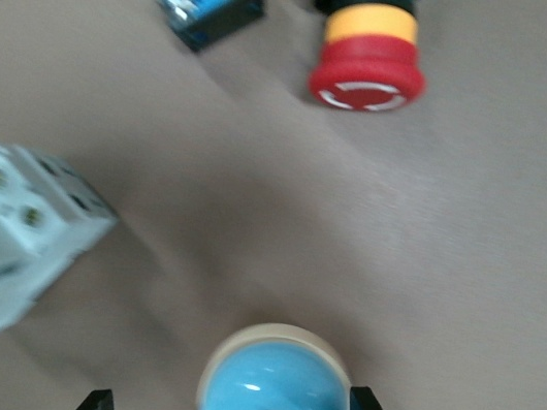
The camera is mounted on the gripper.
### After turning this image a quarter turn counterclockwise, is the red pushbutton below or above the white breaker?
above

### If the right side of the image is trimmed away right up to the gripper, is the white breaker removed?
no

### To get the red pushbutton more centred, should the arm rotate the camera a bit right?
yes

